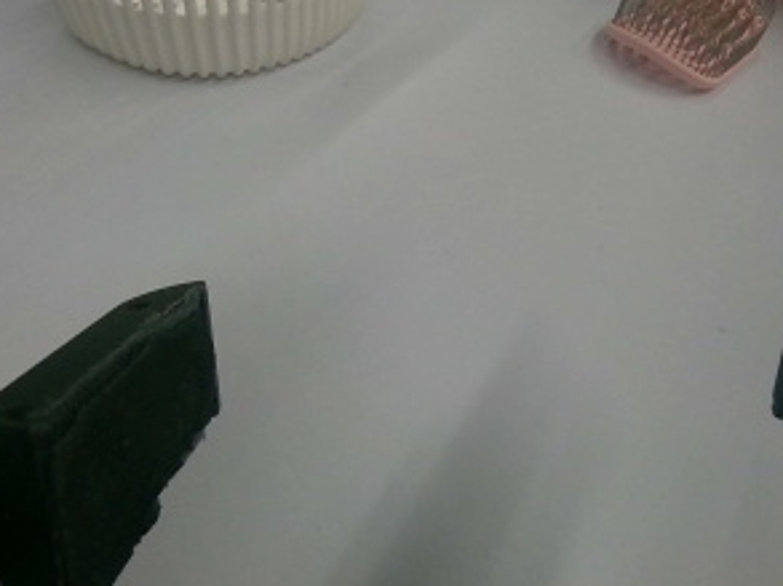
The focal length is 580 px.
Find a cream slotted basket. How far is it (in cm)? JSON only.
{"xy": [193, 9], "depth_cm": 22.3}
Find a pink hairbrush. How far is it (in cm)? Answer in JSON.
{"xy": [690, 22], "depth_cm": 32.7}
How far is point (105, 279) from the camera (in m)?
0.185
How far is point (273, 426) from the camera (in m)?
0.164
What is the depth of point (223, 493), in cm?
15.1
